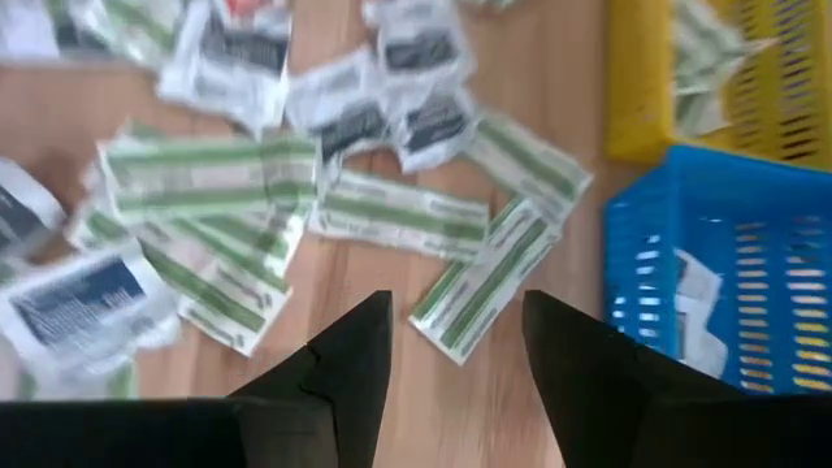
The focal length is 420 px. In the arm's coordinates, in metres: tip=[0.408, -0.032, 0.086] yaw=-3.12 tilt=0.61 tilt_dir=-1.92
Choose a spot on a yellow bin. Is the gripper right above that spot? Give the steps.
Yellow bin: pixel (775, 95)
Where the gripper would land: (398, 311)
Gap right in the image: about 0.216 m
Gap up in the image: about 0.124 m
Image right, in the arm's axes = (cos(yaw), sin(yaw)) = (cos(-3.12), sin(-3.12)) = (-1.000, -0.022)
Image up, in the arm's axes = (-sin(yaw), cos(yaw)) = (0.022, -1.000)
Move = gap right * image right + gap up * image up = 0.216 * (-1.000, -0.022) + 0.124 * (0.022, -1.000) = (-0.213, -0.129) m
New position = tip + move = (0.408, -0.032) + (-0.213, -0.129) = (0.195, -0.161) m
Distance to move = sqrt((-0.213)^2 + (-0.129)^2) = 0.249 m
Lined up (within 0.02 m)? 0.249 >= 0.02, so no
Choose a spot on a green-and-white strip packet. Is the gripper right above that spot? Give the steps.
Green-and-white strip packet: pixel (472, 293)
Where the gripper would land: (398, 311)
Gap right in the image: about 0.036 m
Gap up in the image: about 0.009 m
Image right, in the arm's axes = (cos(yaw), sin(yaw)) = (cos(-3.12), sin(-3.12)) = (-1.000, -0.022)
Image up, in the arm's axes = (-sin(yaw), cos(yaw)) = (0.022, -1.000)
Move = gap right * image right + gap up * image up = 0.036 * (-1.000, -0.022) + 0.009 * (0.022, -1.000) = (-0.036, -0.010) m
New position = tip + move = (0.408, -0.032) + (-0.036, -0.010) = (0.372, -0.042) m
Distance to move = sqrt((-0.036)^2 + (-0.010)^2) = 0.037 m
Lined up (within 0.02 m)? 0.037 >= 0.02, so no
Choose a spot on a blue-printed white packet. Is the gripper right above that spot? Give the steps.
Blue-printed white packet: pixel (79, 310)
Where the gripper would land: (398, 311)
Gap right in the image: about -0.125 m
Gap up in the image: about -0.001 m
Image right, in the arm's axes = (cos(yaw), sin(yaw)) = (cos(-3.12), sin(-3.12)) = (-1.000, -0.022)
Image up, in the arm's axes = (-sin(yaw), cos(yaw)) = (0.022, -1.000)
Move = gap right * image right + gap up * image up = -0.125 * (-1.000, -0.022) + (-0.001) * (0.022, -1.000) = (0.125, 0.004) m
New position = tip + move = (0.408, -0.032) + (0.125, 0.004) = (0.533, -0.028) m
Distance to move = sqrt(0.125^2 + 0.004^2) = 0.125 m
Lined up (within 0.02 m)? 0.125 >= 0.02, so no
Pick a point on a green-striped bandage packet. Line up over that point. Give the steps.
Green-striped bandage packet: pixel (373, 209)
Where the gripper would land: (398, 311)
Gap right in the image: about -0.014 m
Gap up in the image: about 0.047 m
Image right, in the arm's axes = (cos(yaw), sin(yaw)) = (cos(-3.12), sin(-3.12)) = (-1.000, -0.022)
Image up, in the arm's axes = (-sin(yaw), cos(yaw)) = (0.022, -1.000)
Move = gap right * image right + gap up * image up = -0.014 * (-1.000, -0.022) + 0.047 * (0.022, -1.000) = (0.015, -0.047) m
New position = tip + move = (0.408, -0.032) + (0.015, -0.047) = (0.423, -0.079) m
Distance to move = sqrt(0.015^2 + (-0.047)^2) = 0.049 m
Lined up already (within 0.02 m)? 0.049 >= 0.02, so no
